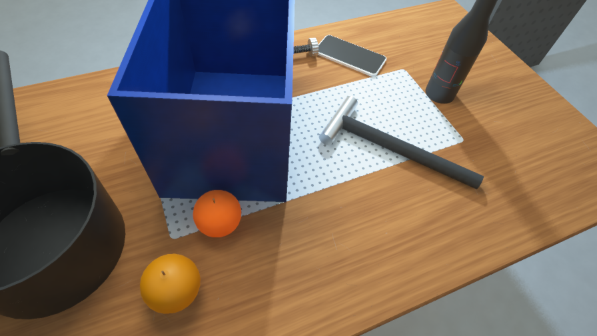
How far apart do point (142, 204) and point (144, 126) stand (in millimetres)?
179

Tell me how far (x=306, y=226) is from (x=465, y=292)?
100.5cm

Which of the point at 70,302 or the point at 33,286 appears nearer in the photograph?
the point at 33,286

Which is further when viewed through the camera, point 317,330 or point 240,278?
point 240,278

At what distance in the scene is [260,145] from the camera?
464mm

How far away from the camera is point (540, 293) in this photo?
1.313 m

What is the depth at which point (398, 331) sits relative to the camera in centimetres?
121.5

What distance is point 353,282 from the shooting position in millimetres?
516

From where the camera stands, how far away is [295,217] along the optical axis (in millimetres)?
569

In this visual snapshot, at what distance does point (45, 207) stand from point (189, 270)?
272mm

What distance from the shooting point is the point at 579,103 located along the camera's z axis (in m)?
1.895

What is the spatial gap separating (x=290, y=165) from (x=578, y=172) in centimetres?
51.2

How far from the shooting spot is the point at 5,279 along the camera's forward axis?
0.488m

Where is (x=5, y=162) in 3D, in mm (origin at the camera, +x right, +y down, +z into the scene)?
(-393, -8, 491)

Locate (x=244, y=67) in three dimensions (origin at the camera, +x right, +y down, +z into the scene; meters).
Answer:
(-0.108, -0.200, 0.730)

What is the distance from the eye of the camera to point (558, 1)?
1.655 m

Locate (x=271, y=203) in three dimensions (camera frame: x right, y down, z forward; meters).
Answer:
(-0.043, 0.057, 0.580)

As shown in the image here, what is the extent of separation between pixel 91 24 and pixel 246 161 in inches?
80.98

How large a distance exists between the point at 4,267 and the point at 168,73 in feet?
1.157

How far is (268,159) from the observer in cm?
48.7
